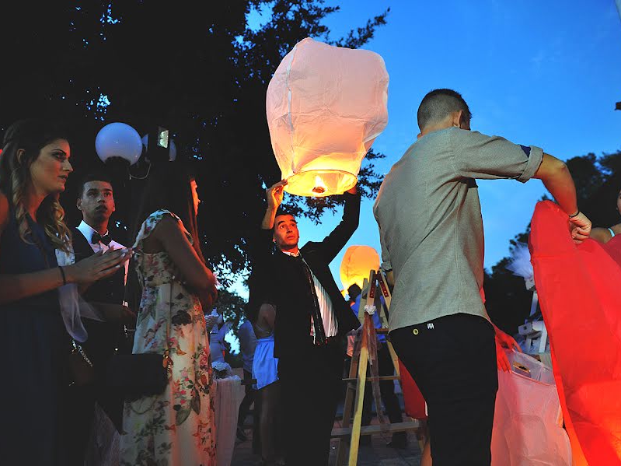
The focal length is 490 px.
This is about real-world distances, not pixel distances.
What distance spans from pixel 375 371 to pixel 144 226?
242 centimetres

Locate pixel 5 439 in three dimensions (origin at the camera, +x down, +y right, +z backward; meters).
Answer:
(0.62, -0.92, -1.47)

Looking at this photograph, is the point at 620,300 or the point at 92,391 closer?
the point at 92,391

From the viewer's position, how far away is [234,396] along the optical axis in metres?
3.29

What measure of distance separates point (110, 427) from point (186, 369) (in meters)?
1.10

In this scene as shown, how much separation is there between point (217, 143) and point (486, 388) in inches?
385

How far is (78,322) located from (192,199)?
1112mm

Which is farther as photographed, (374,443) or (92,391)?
(374,443)

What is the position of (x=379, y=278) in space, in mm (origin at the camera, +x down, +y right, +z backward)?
(413, 634, -4505)

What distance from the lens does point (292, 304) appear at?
3435 mm

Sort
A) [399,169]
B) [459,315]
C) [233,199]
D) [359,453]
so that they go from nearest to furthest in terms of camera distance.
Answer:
[459,315], [399,169], [359,453], [233,199]

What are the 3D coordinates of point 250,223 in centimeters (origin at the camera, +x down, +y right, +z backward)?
(-21, -132, -1083)

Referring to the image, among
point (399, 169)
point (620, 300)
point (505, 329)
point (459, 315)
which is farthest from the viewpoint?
point (505, 329)

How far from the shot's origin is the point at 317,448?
3.18 m

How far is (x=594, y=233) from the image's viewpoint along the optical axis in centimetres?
418

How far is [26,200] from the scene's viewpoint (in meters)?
1.77

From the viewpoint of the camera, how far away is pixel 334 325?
3454 millimetres

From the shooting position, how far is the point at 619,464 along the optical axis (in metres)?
2.29

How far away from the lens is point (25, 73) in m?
8.14

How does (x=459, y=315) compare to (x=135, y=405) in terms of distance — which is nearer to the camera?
(x=459, y=315)

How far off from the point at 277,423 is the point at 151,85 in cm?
721

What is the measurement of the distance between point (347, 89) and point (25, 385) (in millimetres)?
2000

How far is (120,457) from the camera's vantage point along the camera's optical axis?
2.25m
